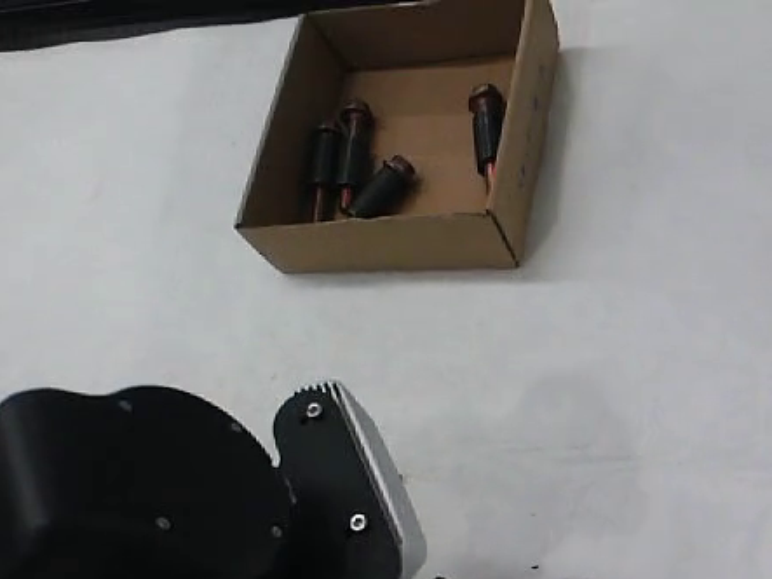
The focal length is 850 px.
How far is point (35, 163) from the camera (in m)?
0.612
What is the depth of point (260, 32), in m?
0.589
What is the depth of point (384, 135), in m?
0.512
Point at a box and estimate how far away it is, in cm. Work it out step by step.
Location: (380, 245)
Opposite edges: (262, 136), (544, 136)
Span in the image = 544 − 262 = 282 px
Actual span ≈ 15.6 cm
Depth = focal length × actual span ÷ span in the image = 850 × 15.6 ÷ 282 = 47.0 cm
